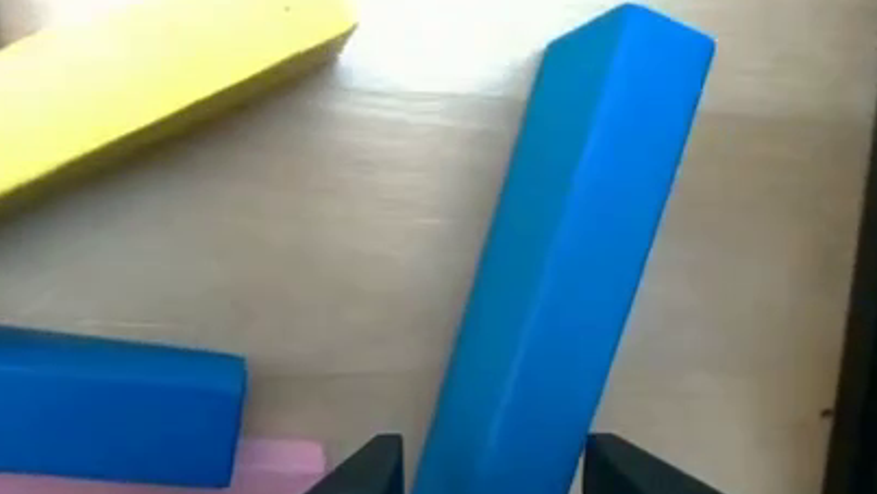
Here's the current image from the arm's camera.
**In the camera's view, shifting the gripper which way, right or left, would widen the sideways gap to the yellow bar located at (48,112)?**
right

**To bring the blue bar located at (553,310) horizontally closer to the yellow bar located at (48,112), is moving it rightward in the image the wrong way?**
yes

